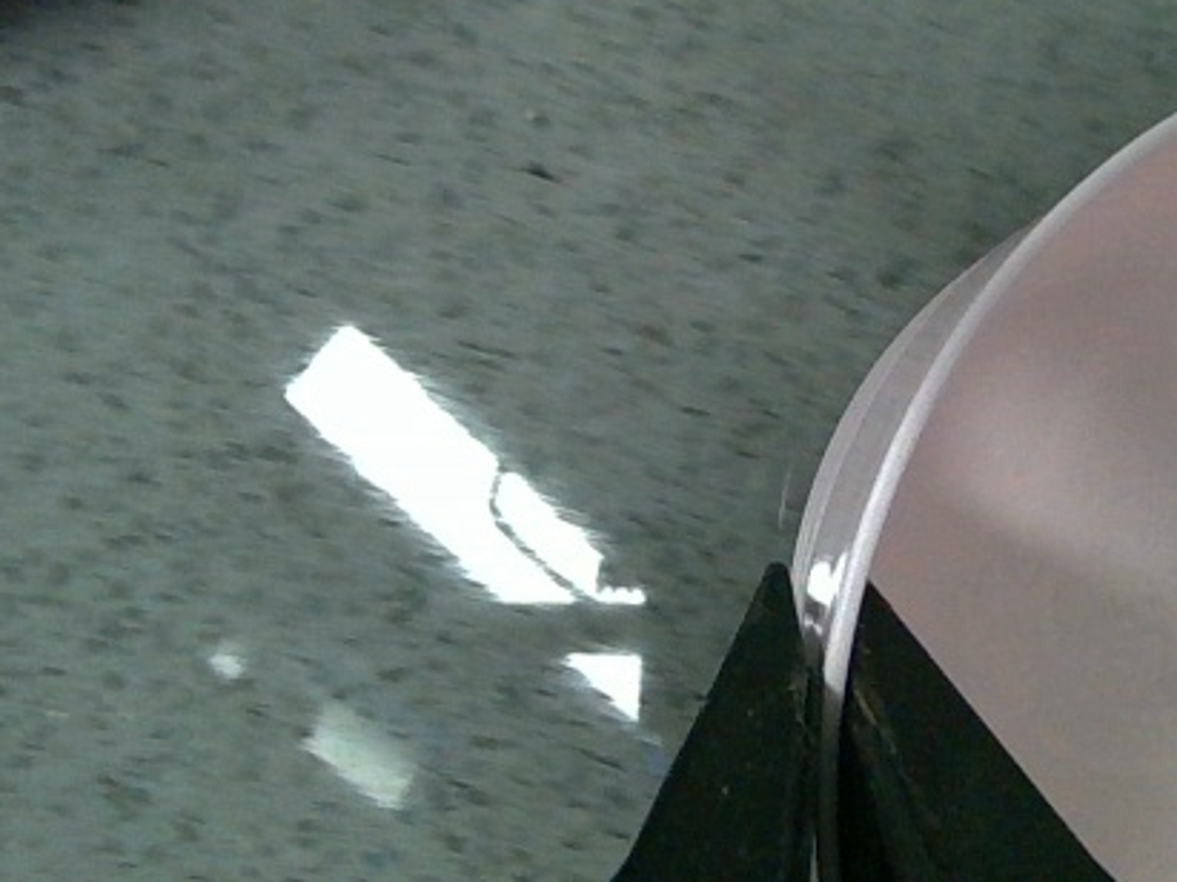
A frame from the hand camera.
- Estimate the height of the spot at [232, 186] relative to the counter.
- 0.0 cm
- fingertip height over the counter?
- 5.5 cm
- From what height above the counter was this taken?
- 15.7 cm
